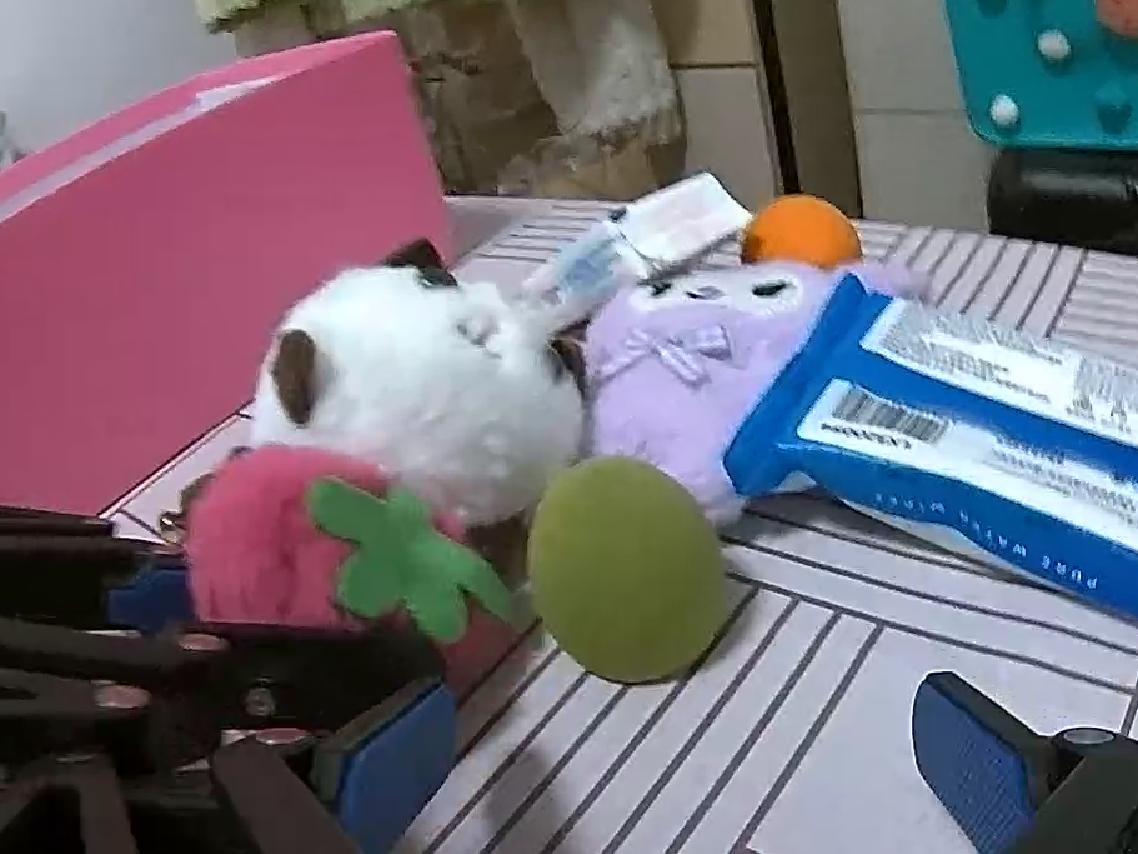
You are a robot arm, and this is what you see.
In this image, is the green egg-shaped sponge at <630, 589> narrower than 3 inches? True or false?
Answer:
True.
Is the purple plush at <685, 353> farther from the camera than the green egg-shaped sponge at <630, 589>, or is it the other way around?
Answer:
I think the purple plush.
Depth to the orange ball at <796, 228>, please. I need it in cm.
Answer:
Close to 27.2 centimeters.
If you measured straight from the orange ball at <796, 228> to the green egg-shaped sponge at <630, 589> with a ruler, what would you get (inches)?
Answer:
roughly 5.6 inches
